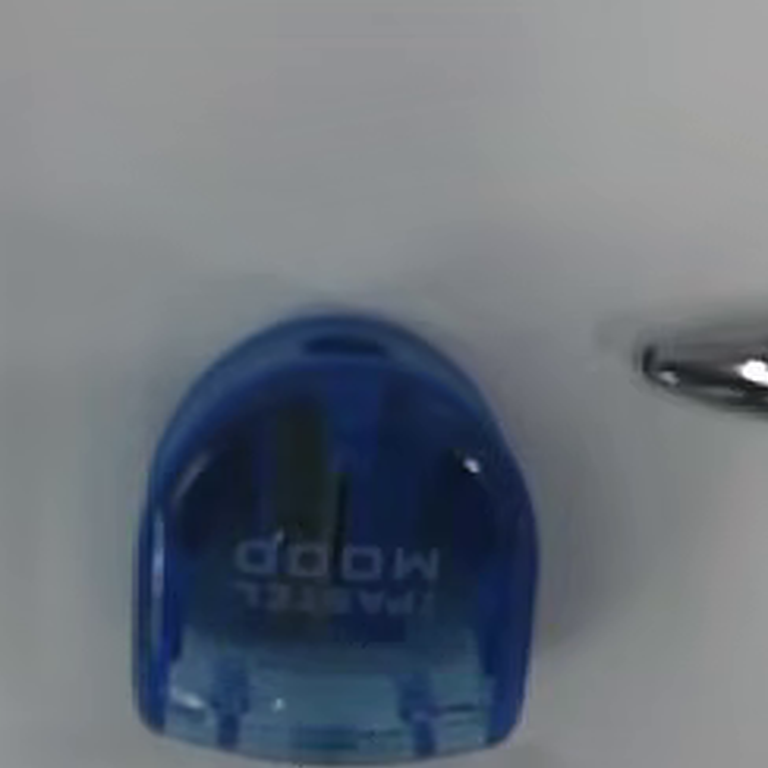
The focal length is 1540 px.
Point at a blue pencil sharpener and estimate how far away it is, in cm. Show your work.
Pixel: (341, 564)
Edges: (325, 761), (350, 315)
Size in the image = sqrt((350 - 325)**2 + (761 - 315)**2) = 447 px
Actual size ~ 4.1 cm
Depth = focal length * actual size / size in the image = 1540 * 4.1 / 447 = 14.1 cm
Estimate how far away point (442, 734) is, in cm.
14.1
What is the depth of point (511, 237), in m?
0.143
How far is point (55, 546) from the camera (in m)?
0.153
